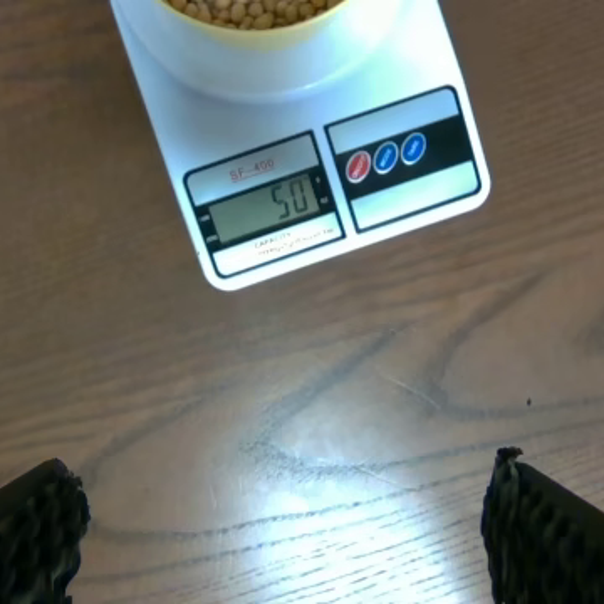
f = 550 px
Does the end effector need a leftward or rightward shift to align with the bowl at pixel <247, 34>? Left
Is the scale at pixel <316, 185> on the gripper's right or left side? Right
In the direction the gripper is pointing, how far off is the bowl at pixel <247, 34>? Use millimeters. 157 mm
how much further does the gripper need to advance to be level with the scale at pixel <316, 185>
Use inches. 7.8 in
